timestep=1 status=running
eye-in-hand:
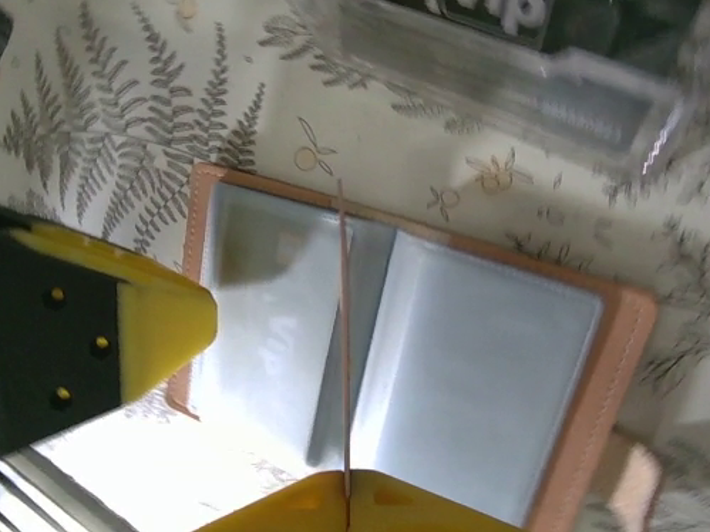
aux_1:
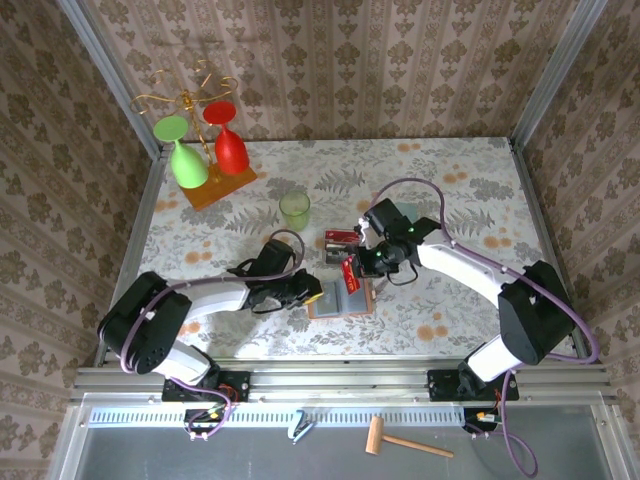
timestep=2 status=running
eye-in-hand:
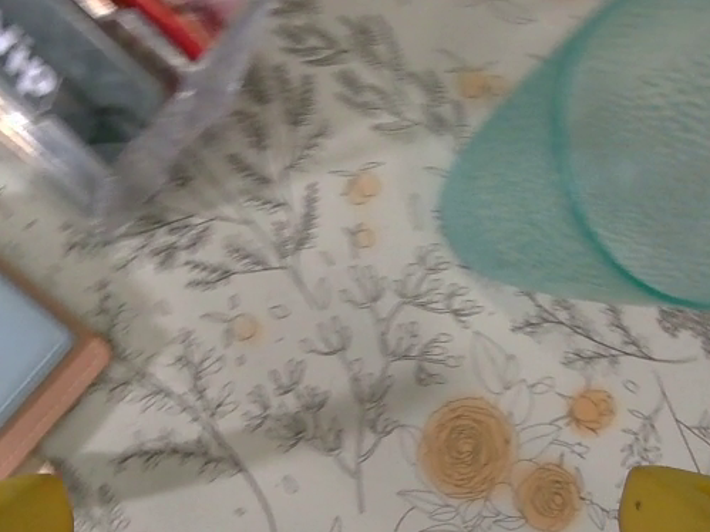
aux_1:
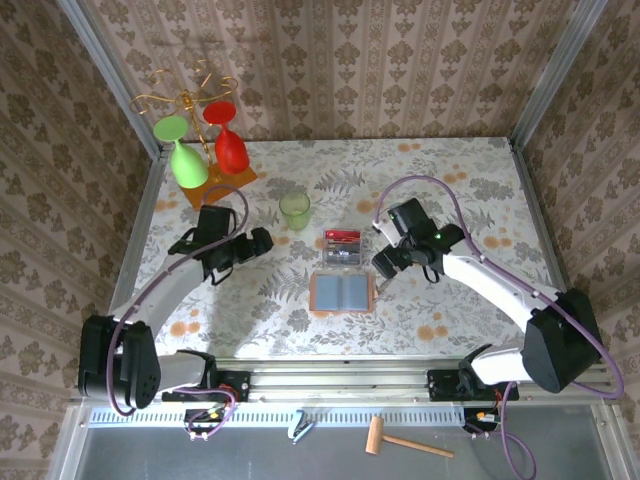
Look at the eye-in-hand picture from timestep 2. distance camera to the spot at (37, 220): 18.3cm.
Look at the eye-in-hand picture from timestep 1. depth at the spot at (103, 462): 27.4cm.
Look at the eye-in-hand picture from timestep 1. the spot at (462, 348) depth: 16.4cm.
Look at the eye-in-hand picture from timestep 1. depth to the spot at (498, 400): 16.2cm.
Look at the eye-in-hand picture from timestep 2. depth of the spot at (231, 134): 20.0cm.
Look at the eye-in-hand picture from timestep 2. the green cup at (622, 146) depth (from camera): 18.0cm.
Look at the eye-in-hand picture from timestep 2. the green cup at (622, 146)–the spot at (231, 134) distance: 13.2cm.
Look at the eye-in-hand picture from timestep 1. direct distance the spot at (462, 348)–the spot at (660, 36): 9.2cm.
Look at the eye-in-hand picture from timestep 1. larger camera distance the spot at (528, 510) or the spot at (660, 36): The spot at (528, 510).
